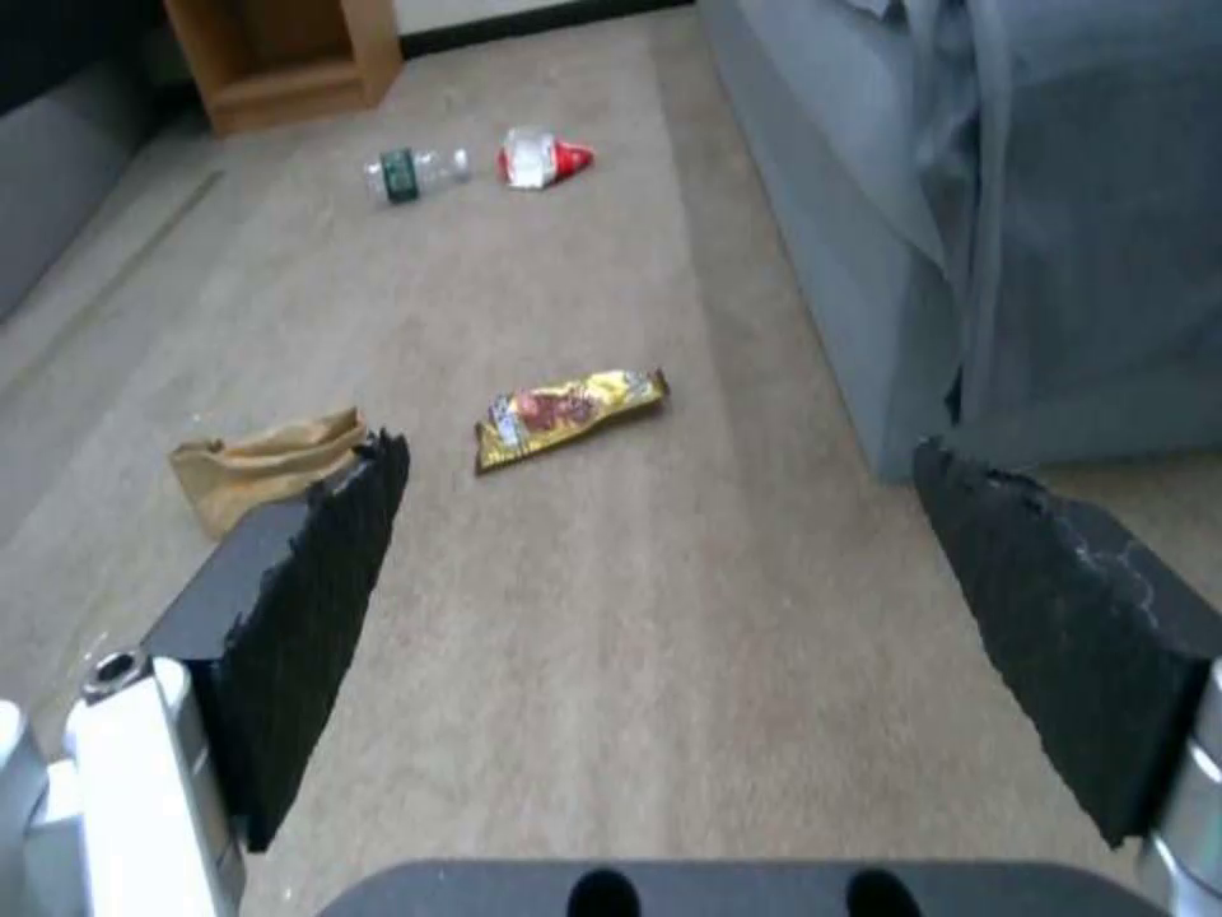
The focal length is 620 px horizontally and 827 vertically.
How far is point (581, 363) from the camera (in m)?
0.719
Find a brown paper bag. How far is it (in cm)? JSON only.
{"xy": [278, 462], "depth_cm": 60.7}
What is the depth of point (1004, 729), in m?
0.405
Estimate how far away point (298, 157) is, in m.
1.315
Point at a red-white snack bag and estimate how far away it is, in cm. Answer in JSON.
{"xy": [532, 157], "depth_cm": 104.2}
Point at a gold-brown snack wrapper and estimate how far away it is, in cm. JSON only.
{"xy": [528, 422], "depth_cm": 64.5}
